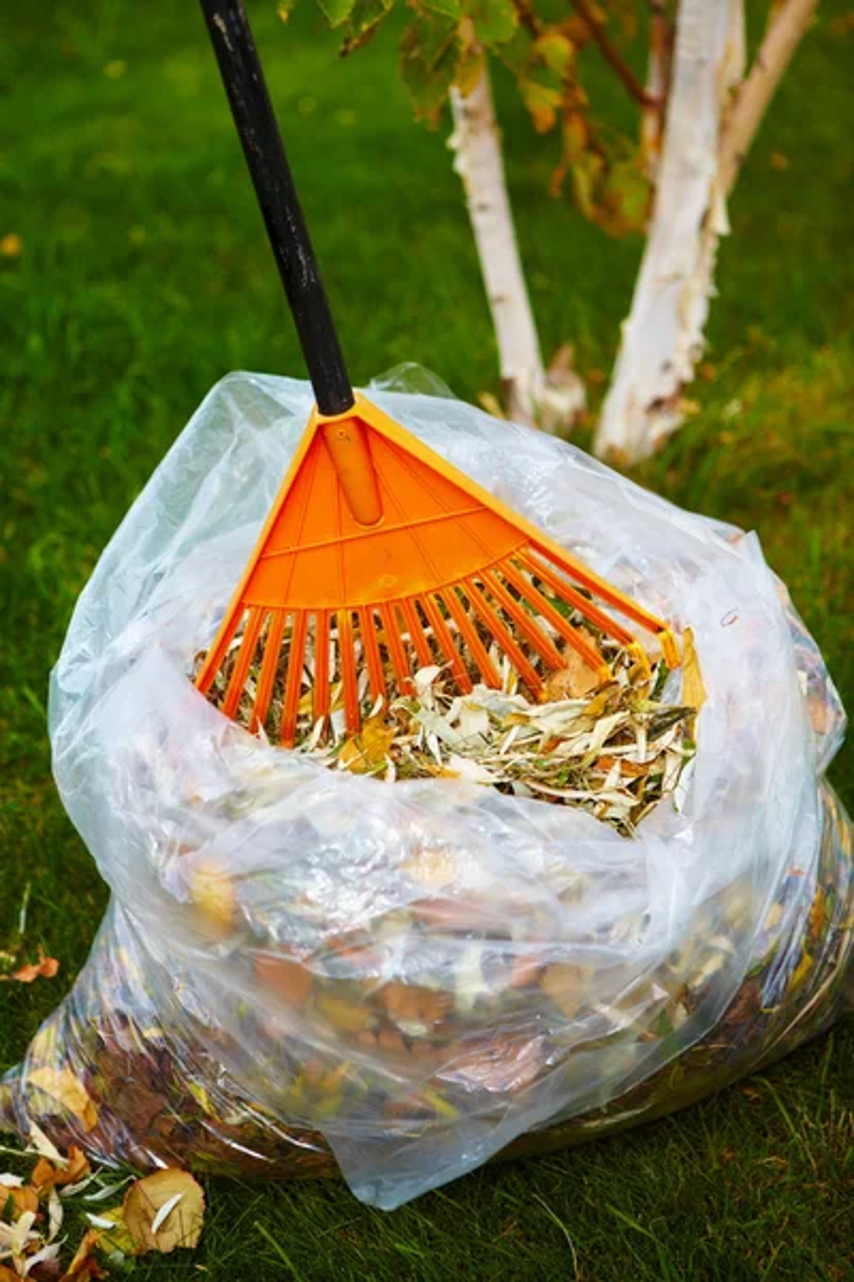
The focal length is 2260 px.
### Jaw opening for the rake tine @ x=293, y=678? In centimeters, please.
Best guess: 1 centimeter.

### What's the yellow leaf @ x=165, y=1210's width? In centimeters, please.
I'd estimate 7 centimeters.

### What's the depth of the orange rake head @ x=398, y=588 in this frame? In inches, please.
75 inches from the camera.

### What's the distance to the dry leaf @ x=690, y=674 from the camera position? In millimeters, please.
The depth is 1827 millimeters.

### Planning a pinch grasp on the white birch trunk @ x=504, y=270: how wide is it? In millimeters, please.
roughly 40 millimeters

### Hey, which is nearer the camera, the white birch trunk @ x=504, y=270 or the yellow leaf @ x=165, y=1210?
The yellow leaf is closest.

